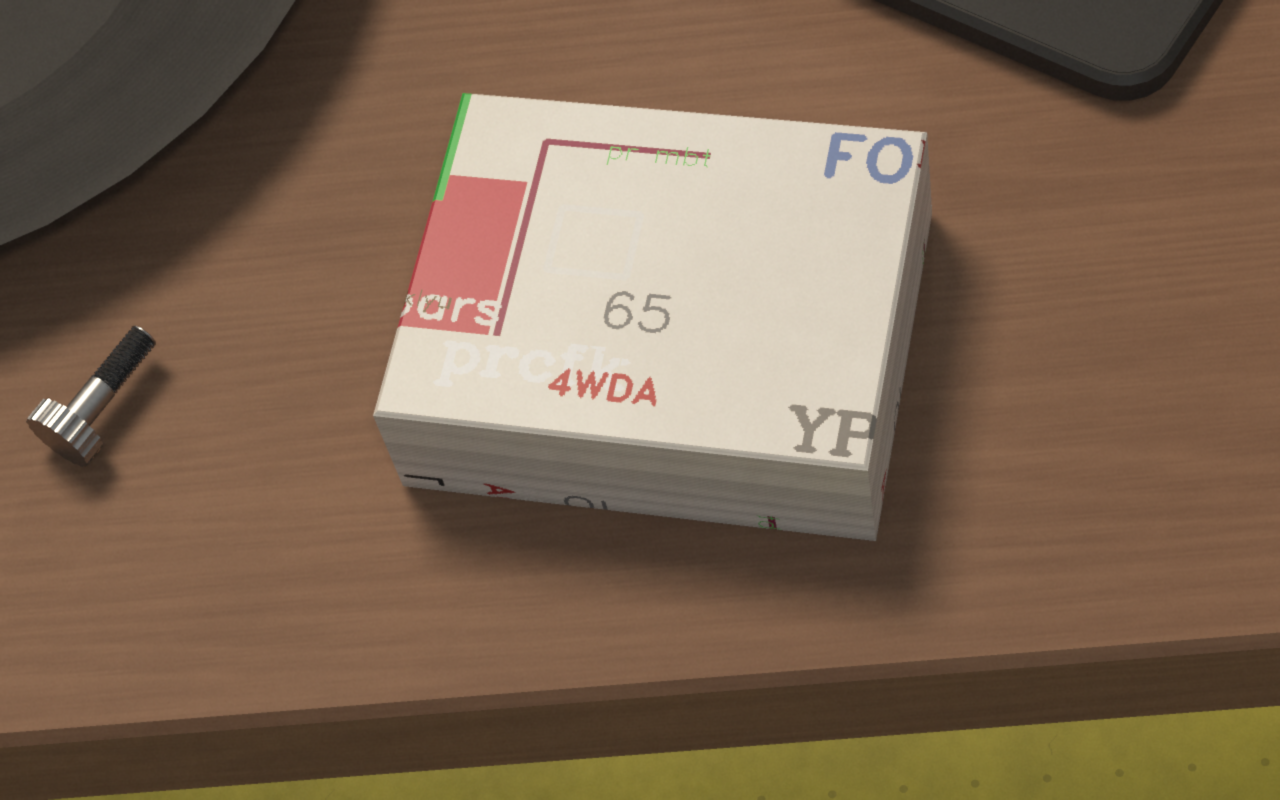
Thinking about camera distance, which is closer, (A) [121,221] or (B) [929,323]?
(B) [929,323]

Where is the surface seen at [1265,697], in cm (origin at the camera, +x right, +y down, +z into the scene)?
(11.4, 5.4, 49.4)

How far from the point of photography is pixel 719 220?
50.0cm

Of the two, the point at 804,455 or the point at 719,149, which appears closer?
the point at 804,455

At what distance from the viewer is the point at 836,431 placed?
475 millimetres

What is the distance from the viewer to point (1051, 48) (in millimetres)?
534

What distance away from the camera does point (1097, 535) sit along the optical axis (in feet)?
1.606

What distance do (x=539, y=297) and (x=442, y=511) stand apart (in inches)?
1.79

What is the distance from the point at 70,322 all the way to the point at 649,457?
13.2cm

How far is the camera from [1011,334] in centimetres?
51.3

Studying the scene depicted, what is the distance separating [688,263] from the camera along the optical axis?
1.627ft

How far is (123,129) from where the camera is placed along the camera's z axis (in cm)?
54.3

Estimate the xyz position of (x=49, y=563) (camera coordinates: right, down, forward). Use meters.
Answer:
(-0.111, 0.031, 0.514)

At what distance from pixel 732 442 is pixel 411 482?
68 millimetres

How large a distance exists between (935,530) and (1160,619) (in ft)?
0.142

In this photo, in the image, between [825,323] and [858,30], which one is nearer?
[825,323]

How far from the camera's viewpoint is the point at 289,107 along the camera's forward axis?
22.11 inches

